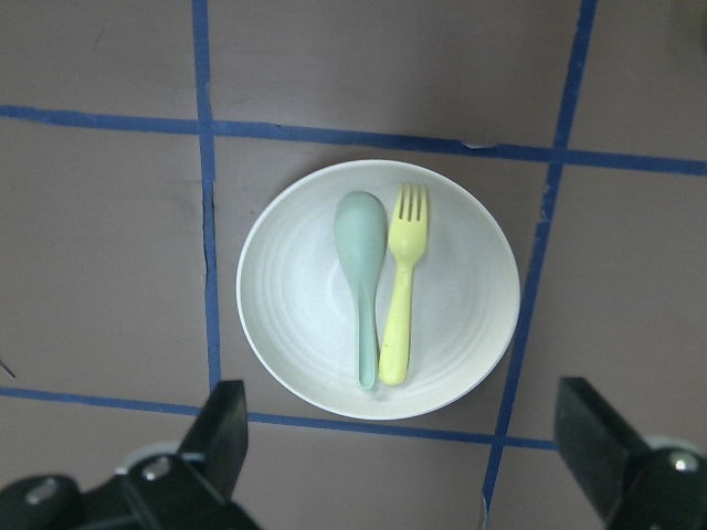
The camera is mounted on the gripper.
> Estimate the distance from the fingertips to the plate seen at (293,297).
9.2 inches.
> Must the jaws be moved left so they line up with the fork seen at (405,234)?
No.
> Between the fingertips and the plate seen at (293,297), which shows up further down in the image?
The fingertips.
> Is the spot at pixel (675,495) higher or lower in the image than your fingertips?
Lower.
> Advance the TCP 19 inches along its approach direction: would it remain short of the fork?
No.
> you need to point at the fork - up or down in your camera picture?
Up.
